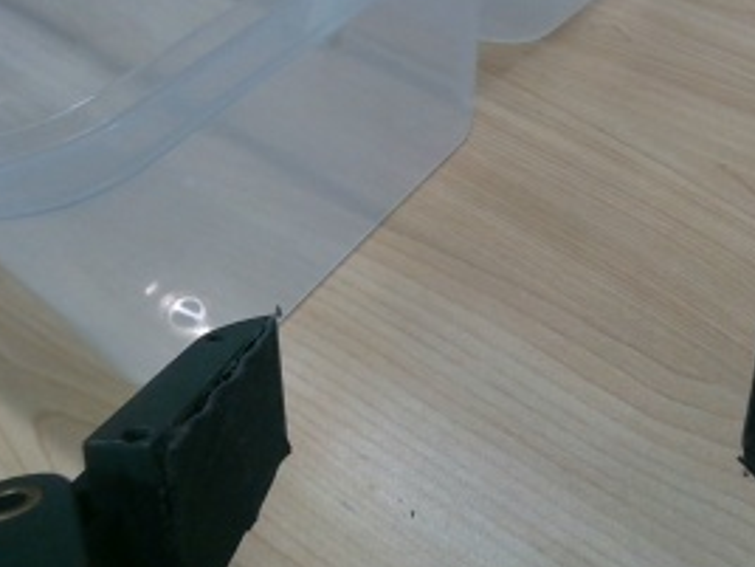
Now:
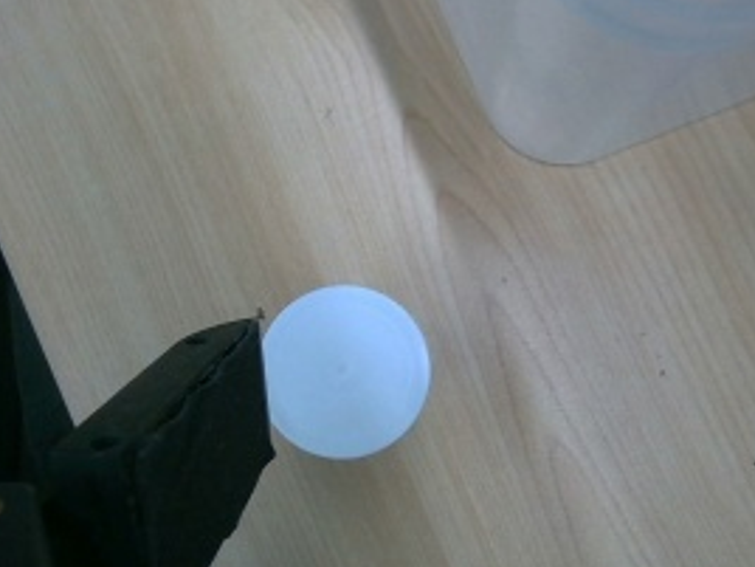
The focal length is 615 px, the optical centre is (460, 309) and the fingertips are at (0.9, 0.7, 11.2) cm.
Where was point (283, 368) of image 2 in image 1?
out of view
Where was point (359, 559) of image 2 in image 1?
out of view
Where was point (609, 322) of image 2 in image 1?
[327, 493]
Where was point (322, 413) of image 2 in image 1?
out of view
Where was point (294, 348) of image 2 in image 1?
out of view
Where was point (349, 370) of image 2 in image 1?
out of view
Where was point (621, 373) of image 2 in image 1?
[366, 539]
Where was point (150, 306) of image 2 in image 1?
out of view
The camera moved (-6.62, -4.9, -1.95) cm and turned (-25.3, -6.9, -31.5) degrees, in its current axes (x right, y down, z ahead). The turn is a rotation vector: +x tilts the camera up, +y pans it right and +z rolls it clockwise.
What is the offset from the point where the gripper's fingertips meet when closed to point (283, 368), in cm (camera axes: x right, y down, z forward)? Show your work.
In image 1: out of view, so can't triangulate
Depth by eye: about 13.9 cm
Right of the camera = (x - centre x) * depth / focal length = (283 - 460) * 13.9 / 615 = -4.0 cm
Down from the camera = (y - centre y) * depth / focal length = (368 - 309) * 13.9 / 615 = 1.3 cm
Offset = (right, down, depth) - fingertips = (-4.0, 1.3, 13.9) - (0.9, 0.7, 11.2) = (-4.9, 0.6, 2.7) cm
Between the fingers? no
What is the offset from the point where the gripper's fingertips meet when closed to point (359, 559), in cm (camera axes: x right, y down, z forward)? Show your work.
In image 1: out of view, so can't triangulate
Depth by eye: about 18.9 cm
Right of the camera = (x - centre x) * depth / focal length = (359 - 460) * 18.9 / 615 = -3.1 cm
Down from the camera = (y - centre y) * depth / focal length = (559 - 309) * 18.9 / 615 = 7.7 cm
Offset = (right, down, depth) - fingertips = (-3.1, 7.7, 18.9) - (0.9, 0.7, 11.2) = (-4.0, 7.0, 7.7) cm
Between the fingers? no
